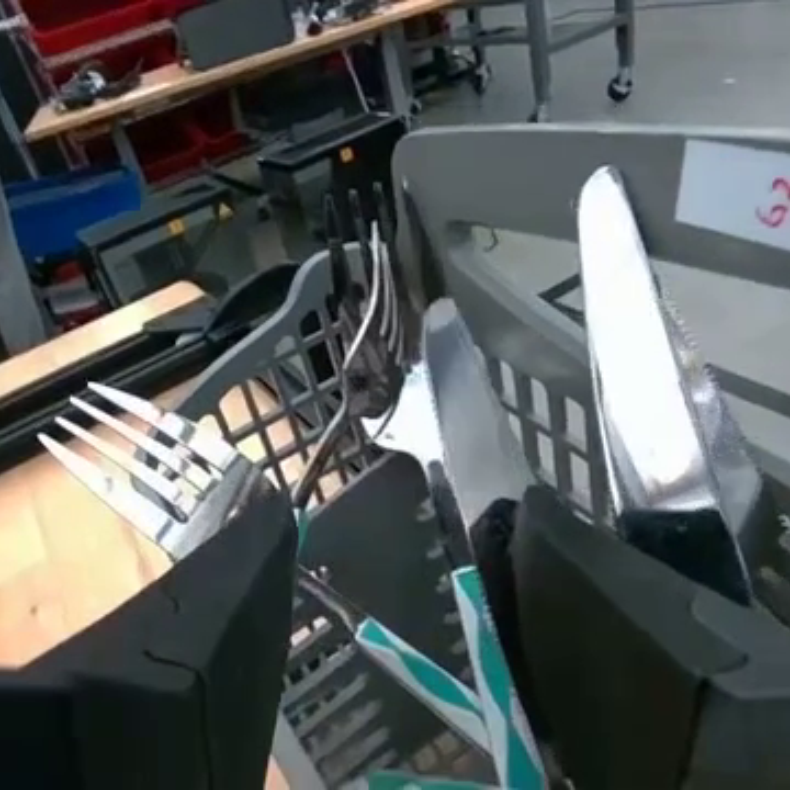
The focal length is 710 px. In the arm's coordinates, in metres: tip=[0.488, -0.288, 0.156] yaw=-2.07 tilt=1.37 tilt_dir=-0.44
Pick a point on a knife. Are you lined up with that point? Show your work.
Knife: pixel (630, 376)
Spot straight below the gripper: (469, 725)
Gap right in the picture ≈ 0.036 m
Gap up in the picture ≈ 0.003 m
Picture right, in the arm's axes = (cos(yaw), sin(yaw)) = (cos(-2.07), sin(-2.07)) = (-0.479, -0.878)
Picture up, in the arm's axes = (-sin(yaw), cos(yaw)) = (0.878, -0.479)
Move = gap right * picture right + gap up * picture up = 0.036 * (-0.479, -0.878) + 0.003 * (0.878, -0.479) = (-0.015, -0.033) m
Target = tip + move = (0.488, -0.288) + (-0.015, -0.033) = (0.473, -0.321) m
Length of the move = sqrt((-0.015)^2 + (-0.033)^2) = 0.036 m
Lined up (within 0.02 m)? 0.036 >= 0.02, so no
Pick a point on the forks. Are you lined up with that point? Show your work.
Forks: pixel (148, 475)
Spot straight below the gripper: (469, 725)
Gap right in the picture ≈ -0.064 m
Gap up in the picture ≈ 0.053 m
Picture right, in the arm's axes = (cos(yaw), sin(yaw)) = (cos(-2.07), sin(-2.07)) = (-0.479, -0.878)
Picture up, in the arm's axes = (-sin(yaw), cos(yaw)) = (0.878, -0.479)
Move = gap right * picture right + gap up * picture up = -0.064 * (-0.479, -0.878) + 0.053 * (0.878, -0.479) = (0.077, 0.031) m
Target = tip + move = (0.488, -0.288) + (0.077, 0.031) = (0.565, -0.257) m
Length of the move = sqrt(0.077^2 + 0.031^2) = 0.083 m
Lined up (within 0.02 m)? 0.083 >= 0.02, so no
